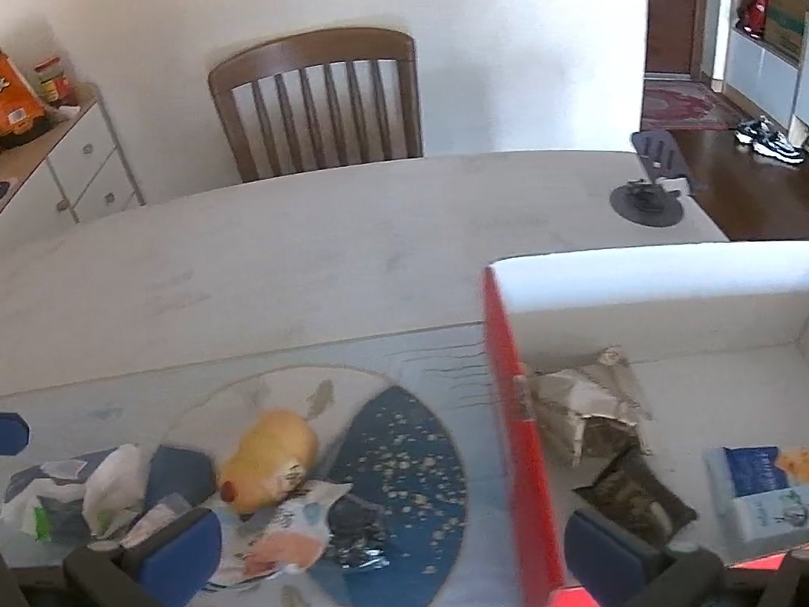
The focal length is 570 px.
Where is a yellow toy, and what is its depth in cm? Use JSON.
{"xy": [274, 455], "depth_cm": 34.6}
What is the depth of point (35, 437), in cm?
43.9
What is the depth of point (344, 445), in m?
0.397
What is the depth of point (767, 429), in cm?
35.2
